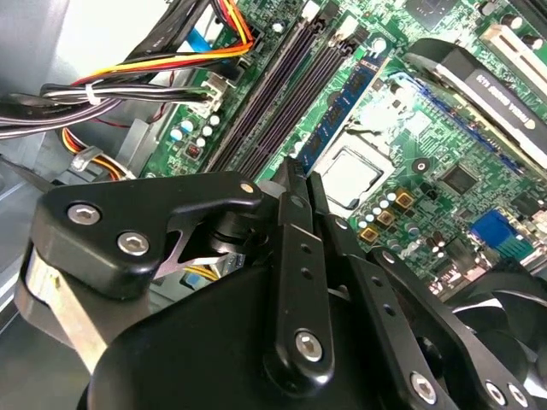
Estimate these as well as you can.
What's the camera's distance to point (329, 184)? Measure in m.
Point (329, 184) sits about 0.235 m away.
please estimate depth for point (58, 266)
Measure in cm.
That's 7.1 cm.
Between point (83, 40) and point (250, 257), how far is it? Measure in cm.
Close to 19.6 cm.
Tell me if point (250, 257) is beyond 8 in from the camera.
no
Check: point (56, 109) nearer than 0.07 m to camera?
no
